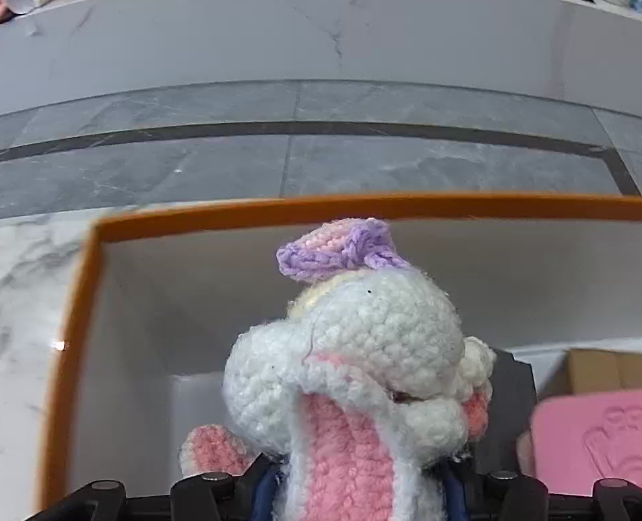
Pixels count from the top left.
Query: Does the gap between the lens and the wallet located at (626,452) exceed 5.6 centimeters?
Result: yes
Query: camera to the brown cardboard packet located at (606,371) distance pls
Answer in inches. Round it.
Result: 7 inches
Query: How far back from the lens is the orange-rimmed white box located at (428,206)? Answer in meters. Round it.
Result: 0.17 meters
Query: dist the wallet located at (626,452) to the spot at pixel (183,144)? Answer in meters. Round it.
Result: 1.08 meters
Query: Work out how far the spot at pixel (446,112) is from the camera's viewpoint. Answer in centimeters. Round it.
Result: 114 centimeters
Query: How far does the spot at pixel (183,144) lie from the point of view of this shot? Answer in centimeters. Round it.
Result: 107 centimeters
